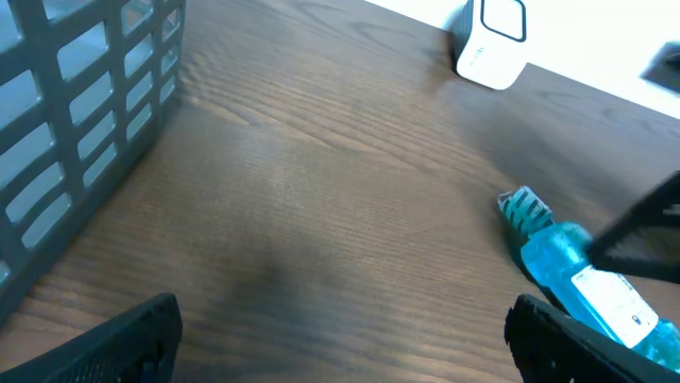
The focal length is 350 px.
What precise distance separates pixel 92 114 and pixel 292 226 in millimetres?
133

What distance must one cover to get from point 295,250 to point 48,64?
0.159 m

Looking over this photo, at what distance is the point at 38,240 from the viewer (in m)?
0.153

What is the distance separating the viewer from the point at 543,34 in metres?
0.547

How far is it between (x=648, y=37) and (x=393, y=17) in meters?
0.404

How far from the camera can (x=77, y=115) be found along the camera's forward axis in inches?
6.00

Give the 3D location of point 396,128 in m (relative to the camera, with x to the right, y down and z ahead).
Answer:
(0.056, -0.065, 0.351)

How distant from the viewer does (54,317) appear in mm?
167

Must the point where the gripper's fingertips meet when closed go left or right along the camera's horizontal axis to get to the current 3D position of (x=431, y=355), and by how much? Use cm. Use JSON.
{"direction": "right", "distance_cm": 5.9}

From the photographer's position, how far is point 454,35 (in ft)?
1.674

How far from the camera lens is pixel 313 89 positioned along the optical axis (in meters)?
0.345

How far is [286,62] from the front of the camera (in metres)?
0.357

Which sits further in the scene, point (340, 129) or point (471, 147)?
point (471, 147)

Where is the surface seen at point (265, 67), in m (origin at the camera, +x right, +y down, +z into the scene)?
(-0.076, -0.123, 0.340)

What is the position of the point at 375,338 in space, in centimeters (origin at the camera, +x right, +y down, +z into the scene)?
(2.1, 9.1, 21.5)

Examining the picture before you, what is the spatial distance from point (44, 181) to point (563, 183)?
45.8cm

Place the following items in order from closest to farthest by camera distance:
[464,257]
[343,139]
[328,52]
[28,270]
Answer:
[28,270] < [464,257] < [343,139] < [328,52]

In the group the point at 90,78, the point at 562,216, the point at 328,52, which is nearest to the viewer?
the point at 90,78

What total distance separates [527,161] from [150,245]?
15.23 inches

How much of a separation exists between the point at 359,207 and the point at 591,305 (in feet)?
0.606

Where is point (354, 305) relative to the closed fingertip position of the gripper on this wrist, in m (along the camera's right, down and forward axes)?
(0.009, 0.040, 0.128)

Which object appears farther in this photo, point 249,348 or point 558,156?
point 558,156

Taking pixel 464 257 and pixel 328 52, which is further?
pixel 328 52

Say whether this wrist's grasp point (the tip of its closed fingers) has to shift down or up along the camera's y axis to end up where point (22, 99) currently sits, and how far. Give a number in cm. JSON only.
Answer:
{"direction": "up", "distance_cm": 6.5}

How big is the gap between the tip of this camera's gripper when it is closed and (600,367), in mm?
58

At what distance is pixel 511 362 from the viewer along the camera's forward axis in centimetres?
23.7

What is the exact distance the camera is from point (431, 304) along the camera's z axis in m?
0.244
